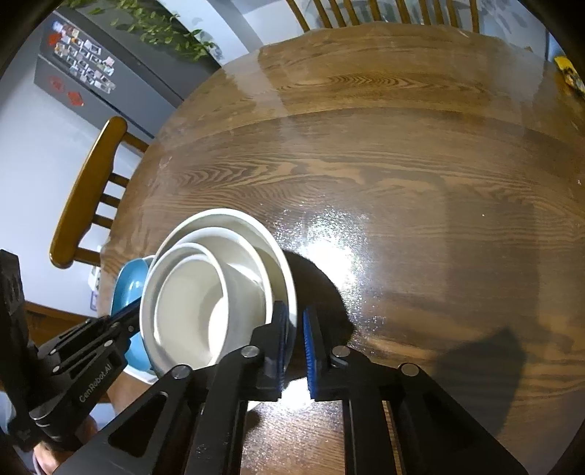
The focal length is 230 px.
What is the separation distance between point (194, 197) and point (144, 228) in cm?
12.4

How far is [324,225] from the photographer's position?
175 mm

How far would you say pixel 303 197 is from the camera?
191 mm

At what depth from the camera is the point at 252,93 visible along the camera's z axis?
0.967ft

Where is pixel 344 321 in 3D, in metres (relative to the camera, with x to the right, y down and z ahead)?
(0.037, 0.049, 0.147)

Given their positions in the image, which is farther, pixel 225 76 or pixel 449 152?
pixel 225 76

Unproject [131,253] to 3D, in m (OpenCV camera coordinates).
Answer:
(-0.262, 0.006, 0.304)

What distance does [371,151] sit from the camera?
176 millimetres

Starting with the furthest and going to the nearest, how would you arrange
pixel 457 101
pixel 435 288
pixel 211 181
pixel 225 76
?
pixel 225 76, pixel 211 181, pixel 457 101, pixel 435 288

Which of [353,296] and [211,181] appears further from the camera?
[211,181]

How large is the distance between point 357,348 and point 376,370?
0.07 meters

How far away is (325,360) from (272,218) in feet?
0.47

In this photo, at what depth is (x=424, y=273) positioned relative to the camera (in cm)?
13.3

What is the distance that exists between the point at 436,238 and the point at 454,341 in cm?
7.2

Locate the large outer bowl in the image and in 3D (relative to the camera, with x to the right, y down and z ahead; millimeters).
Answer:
(227,216), at (-41, -22, 142)

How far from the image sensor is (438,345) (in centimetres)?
11.4

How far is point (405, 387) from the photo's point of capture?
0.06 m

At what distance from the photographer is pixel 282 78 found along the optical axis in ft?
0.91
